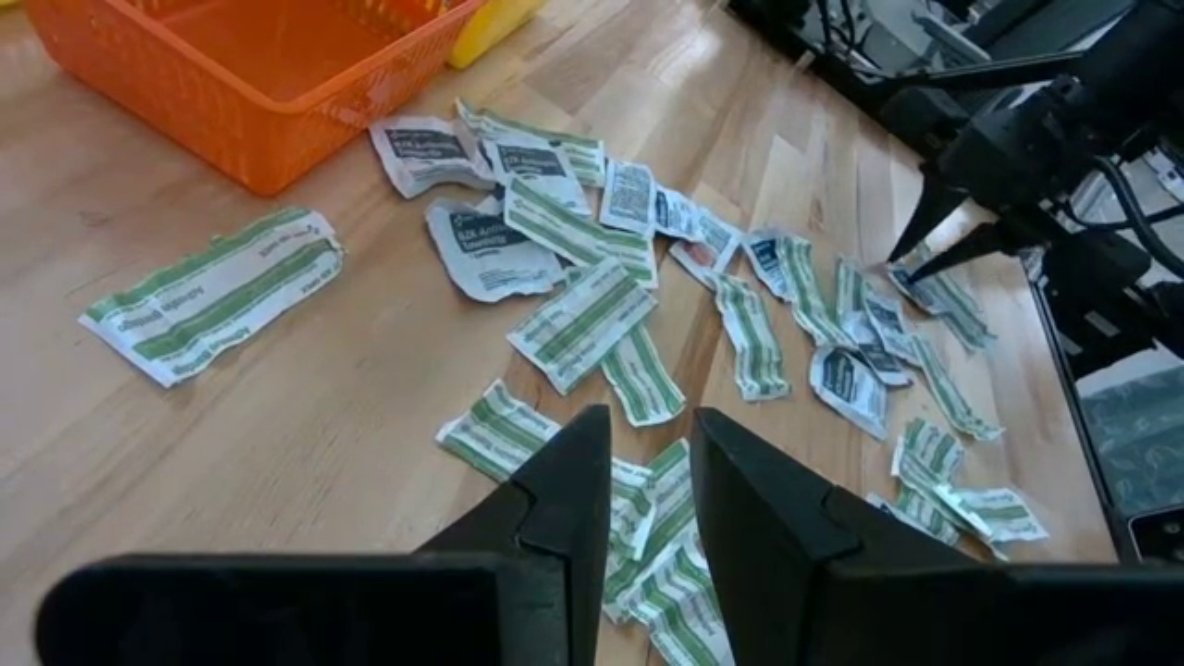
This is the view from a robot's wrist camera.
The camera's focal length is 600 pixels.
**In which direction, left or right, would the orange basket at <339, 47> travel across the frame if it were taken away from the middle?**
left

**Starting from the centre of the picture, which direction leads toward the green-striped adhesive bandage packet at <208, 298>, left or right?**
left

